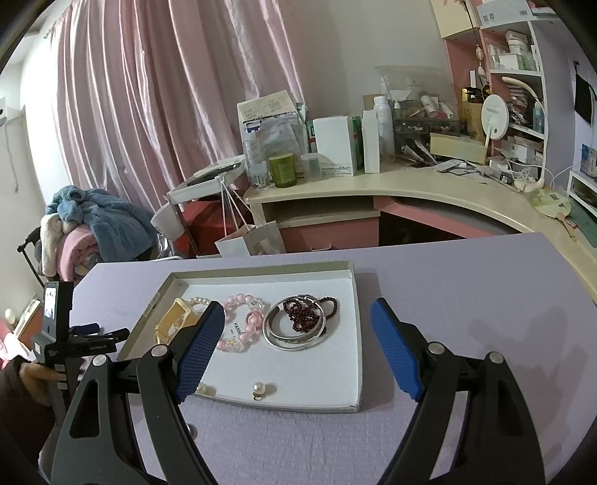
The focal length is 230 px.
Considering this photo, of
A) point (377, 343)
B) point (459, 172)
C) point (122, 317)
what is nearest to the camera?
point (377, 343)

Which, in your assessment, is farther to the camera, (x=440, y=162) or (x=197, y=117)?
(x=197, y=117)

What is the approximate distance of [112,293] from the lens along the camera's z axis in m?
0.38

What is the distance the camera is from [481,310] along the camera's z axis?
204 mm

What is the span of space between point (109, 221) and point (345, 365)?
1.14 meters

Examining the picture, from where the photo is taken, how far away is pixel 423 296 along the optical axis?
0.25 metres

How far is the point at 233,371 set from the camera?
21.8 cm

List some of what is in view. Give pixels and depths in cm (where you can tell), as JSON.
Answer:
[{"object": "dark red bead string", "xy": [304, 312]}, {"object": "pearl bracelet", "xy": [198, 300]}, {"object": "paper bag", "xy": [250, 239], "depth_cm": 65.2}, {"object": "shallow grey box tray", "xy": [356, 336], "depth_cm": 21.8}, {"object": "pink bead bracelet", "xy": [243, 325]}, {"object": "cluttered curved desk", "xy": [410, 187], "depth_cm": 56.0}]

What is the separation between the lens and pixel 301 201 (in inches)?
29.70

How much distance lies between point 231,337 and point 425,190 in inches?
21.90

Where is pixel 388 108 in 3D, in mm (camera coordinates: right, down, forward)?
(335, -494, 700)

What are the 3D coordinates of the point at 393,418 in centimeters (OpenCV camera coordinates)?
(8.3, 15.4, 14.5)

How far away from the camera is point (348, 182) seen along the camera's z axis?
0.65 meters

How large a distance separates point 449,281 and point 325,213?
0.48m

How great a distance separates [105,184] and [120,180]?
0.14 metres

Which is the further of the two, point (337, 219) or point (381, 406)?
point (337, 219)

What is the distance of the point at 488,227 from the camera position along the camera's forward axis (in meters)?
0.43

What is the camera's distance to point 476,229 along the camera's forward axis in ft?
1.44
